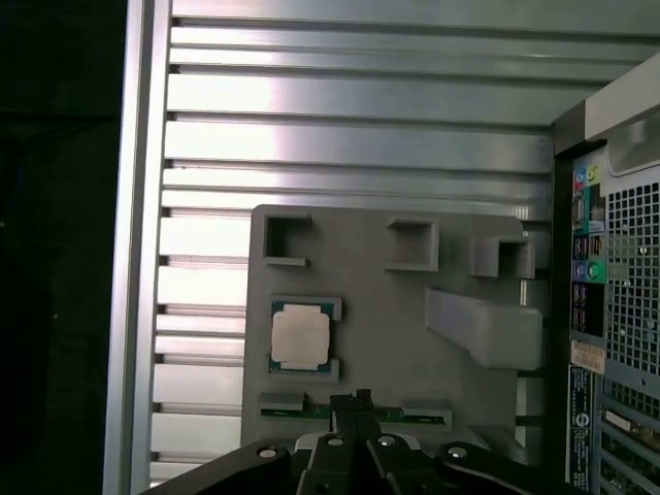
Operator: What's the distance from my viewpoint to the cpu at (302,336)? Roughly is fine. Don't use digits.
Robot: Thirty-one centimetres.
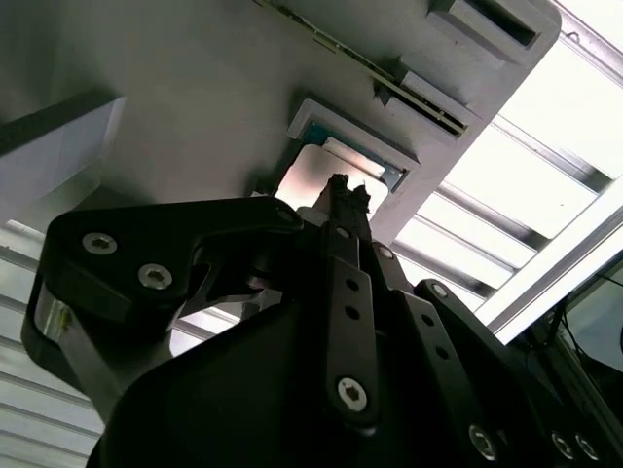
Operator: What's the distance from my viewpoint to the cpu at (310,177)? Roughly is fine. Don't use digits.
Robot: Seventeen centimetres.
